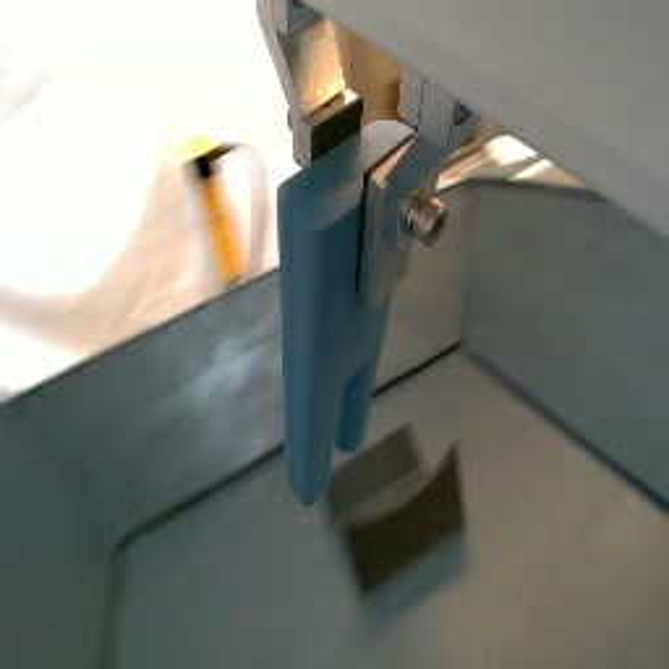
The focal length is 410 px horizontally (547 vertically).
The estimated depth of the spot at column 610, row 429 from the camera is 404 millimeters.
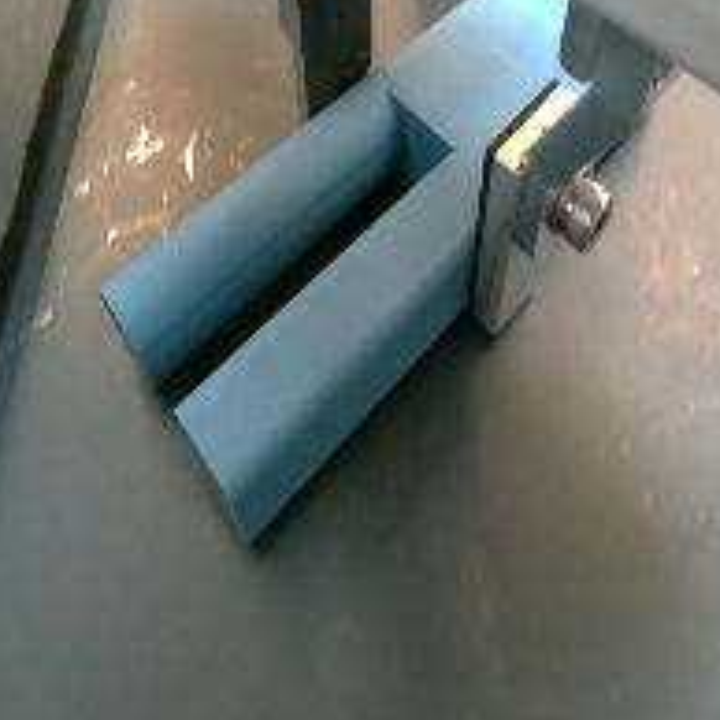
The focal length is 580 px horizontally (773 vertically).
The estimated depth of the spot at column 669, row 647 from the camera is 107 millimeters.
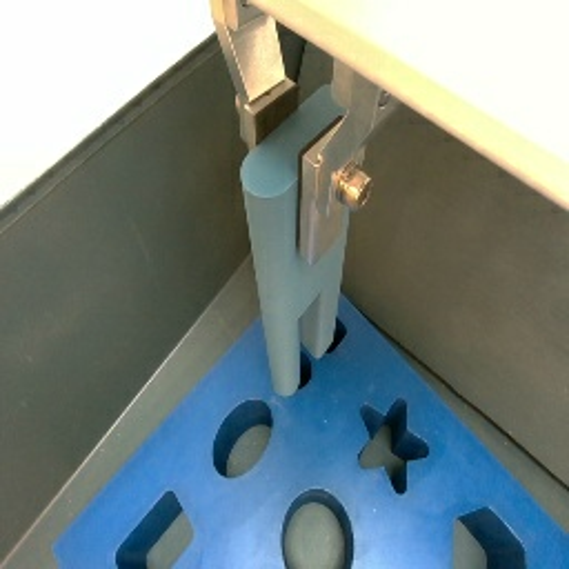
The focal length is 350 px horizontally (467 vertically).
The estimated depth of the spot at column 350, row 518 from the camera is 209 millimeters.
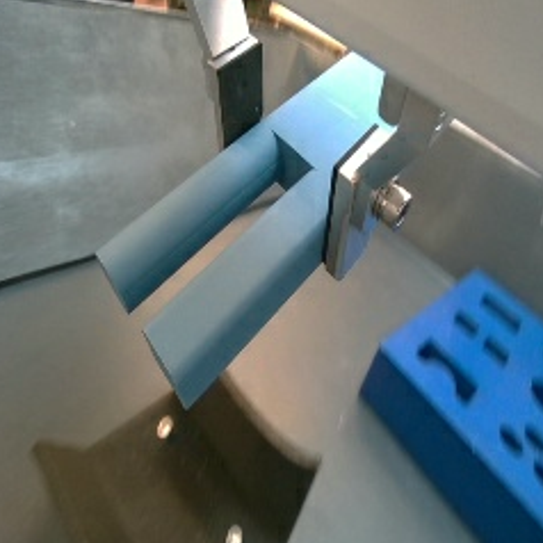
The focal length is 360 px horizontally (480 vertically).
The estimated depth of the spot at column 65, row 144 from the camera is 353 millimeters.
